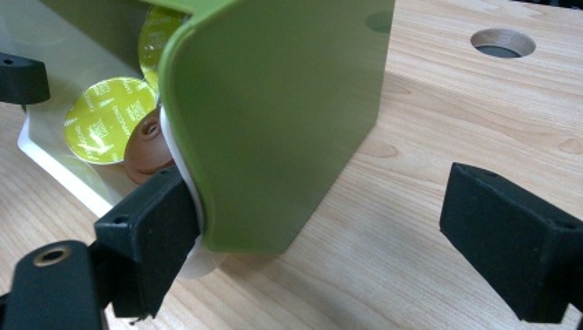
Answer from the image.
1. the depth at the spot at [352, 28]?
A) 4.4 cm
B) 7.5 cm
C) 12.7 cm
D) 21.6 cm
C
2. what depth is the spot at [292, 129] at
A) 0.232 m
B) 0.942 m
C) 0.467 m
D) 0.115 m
D
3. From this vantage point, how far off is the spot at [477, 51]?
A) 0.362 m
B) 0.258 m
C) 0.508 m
B
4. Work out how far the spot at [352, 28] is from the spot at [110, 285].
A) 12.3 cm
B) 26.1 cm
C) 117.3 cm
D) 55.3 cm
A
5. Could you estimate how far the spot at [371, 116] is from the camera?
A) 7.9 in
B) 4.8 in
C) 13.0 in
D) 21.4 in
A
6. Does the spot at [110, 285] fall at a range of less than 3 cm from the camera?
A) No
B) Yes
A
